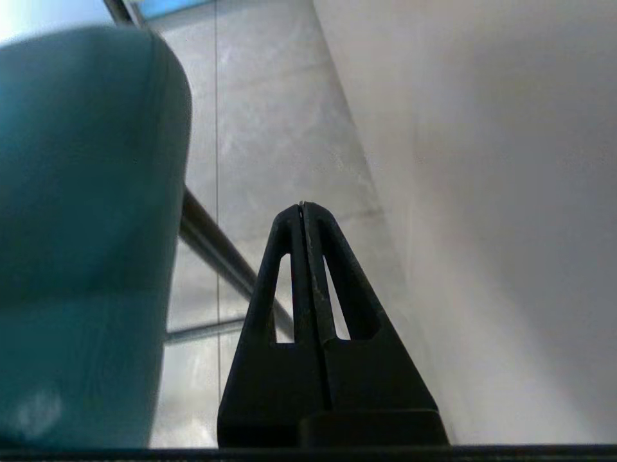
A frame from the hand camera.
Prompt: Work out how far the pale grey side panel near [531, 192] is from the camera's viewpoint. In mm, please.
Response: 221 millimetres.

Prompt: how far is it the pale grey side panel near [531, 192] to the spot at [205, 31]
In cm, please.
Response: 158 centimetres.

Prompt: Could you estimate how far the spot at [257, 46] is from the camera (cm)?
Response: 140 centimetres.

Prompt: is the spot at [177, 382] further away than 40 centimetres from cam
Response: Yes.

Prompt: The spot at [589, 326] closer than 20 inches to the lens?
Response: Yes.

